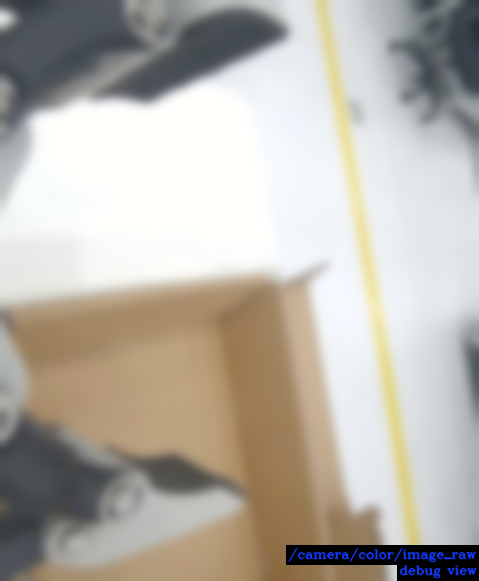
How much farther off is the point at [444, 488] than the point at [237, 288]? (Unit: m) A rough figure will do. 2.0
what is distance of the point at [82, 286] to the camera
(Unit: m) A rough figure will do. 0.3
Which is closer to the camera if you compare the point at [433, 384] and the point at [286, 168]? point at [286, 168]
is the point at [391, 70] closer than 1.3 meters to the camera no
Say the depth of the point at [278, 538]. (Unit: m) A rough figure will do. 0.4
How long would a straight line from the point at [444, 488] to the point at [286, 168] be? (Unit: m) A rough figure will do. 2.0
